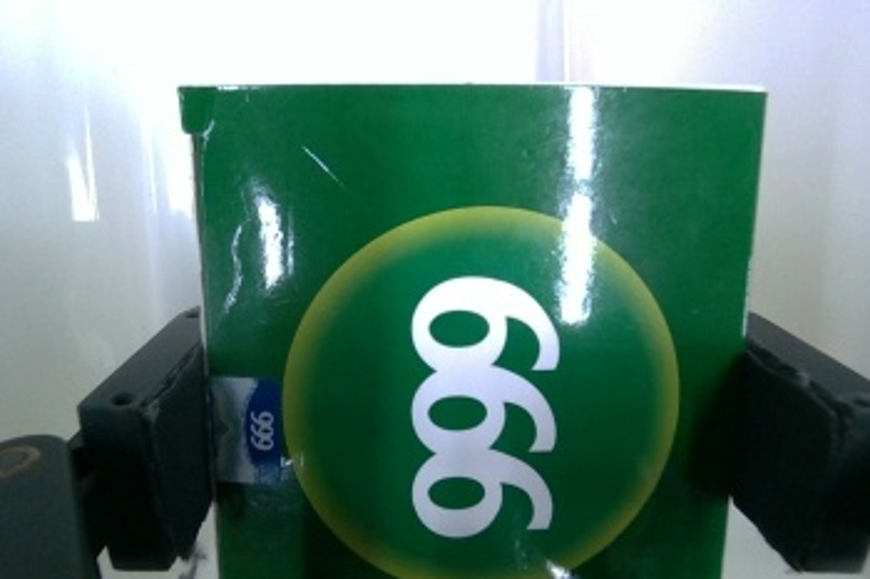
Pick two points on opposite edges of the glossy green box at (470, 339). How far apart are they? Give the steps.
True size ≈ 7.6 cm
Edge pixels: (208, 338), (742, 341)
Size in the image = √((742 − 208)² + (341 − 338)²) = 534 px
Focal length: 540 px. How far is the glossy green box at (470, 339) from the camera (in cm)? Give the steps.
Depth = focal length × true size / size in the image = 540 × 7.6 / 534 = 7.7 cm
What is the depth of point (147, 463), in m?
0.065
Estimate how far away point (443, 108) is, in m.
0.070
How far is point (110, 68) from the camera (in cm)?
17.4
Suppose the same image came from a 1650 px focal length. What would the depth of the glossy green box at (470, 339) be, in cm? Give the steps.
Depth = focal length × true size / size in the image = 1650 × 7.6 / 534 = 23.5 cm
